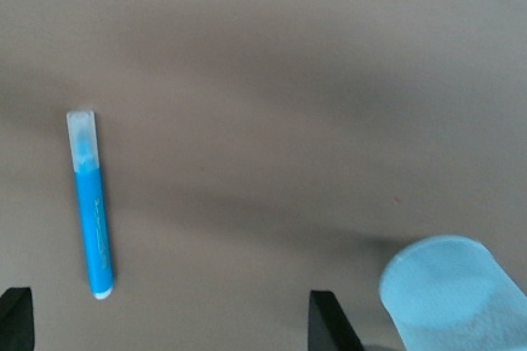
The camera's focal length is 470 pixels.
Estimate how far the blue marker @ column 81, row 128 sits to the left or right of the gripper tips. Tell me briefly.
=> 2.4 inches to the left or so.
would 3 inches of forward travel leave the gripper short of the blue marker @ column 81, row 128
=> yes
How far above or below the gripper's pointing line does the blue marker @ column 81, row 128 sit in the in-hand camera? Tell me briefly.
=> Approximately 1.9 inches up.
